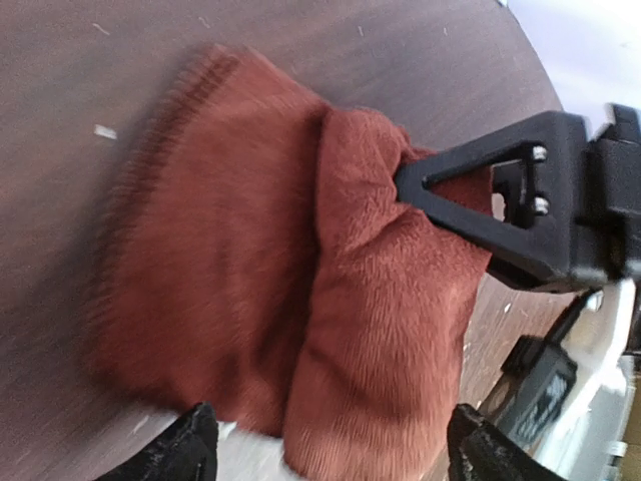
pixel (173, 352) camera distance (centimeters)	11.5
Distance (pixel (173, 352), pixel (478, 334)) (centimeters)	18.8
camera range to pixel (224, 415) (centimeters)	12.1
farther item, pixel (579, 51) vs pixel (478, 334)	pixel (579, 51)
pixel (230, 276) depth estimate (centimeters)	12.9
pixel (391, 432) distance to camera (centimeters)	10.5
